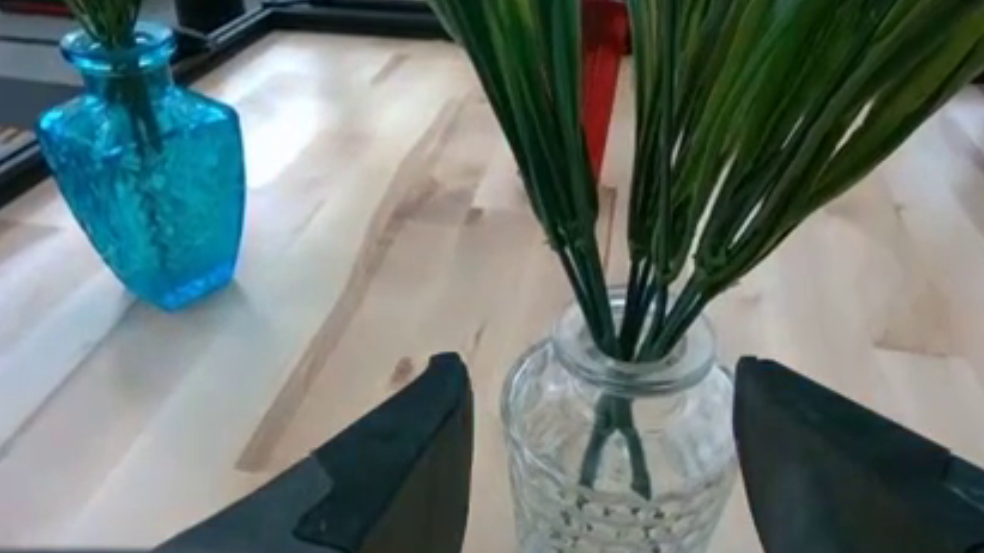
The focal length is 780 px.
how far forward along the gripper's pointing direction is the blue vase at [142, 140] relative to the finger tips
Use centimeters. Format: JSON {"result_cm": 23.3}
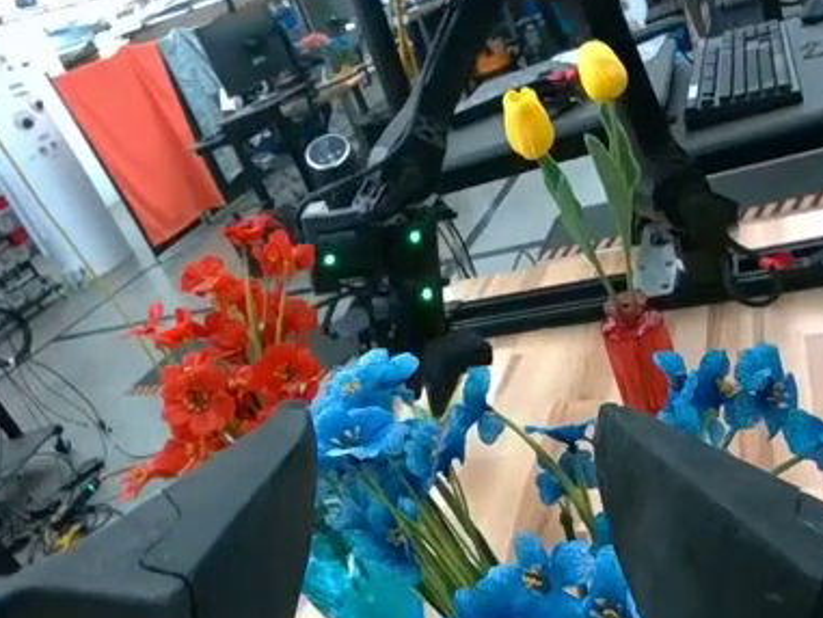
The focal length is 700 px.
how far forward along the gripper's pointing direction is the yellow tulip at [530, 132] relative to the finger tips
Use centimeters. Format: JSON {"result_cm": 38.9}
